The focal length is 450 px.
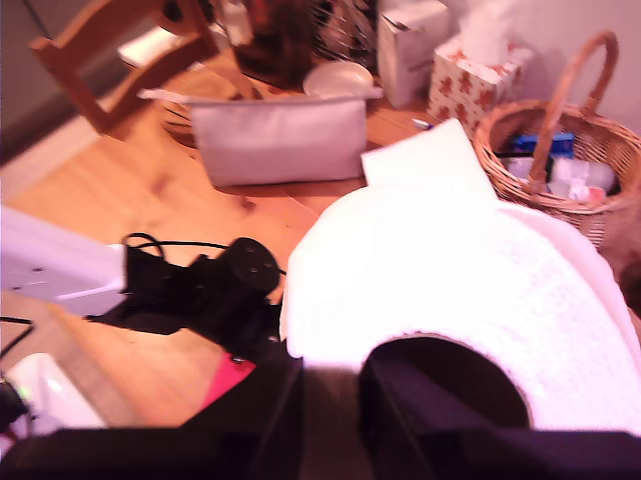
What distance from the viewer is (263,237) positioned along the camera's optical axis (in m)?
0.703

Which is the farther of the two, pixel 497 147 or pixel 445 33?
pixel 445 33

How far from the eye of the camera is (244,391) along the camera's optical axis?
3.57 inches

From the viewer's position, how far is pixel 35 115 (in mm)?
2111

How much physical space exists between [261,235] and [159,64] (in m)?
0.483

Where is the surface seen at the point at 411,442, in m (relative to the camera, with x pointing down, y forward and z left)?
(0.034, 0.076, -0.014)

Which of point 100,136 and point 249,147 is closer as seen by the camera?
point 249,147

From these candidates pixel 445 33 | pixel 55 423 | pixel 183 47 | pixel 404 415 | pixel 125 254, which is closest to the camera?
pixel 404 415

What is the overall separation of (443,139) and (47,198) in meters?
0.675

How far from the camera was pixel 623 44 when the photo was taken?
600 millimetres

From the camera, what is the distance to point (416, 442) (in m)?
0.074

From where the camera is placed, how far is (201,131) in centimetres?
69.3

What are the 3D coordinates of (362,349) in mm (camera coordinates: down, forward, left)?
(23, 98, -8)

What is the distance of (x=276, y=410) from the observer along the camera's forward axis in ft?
0.276

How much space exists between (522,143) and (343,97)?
0.897ft

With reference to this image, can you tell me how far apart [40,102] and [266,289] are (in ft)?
7.227

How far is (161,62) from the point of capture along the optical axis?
3.064ft
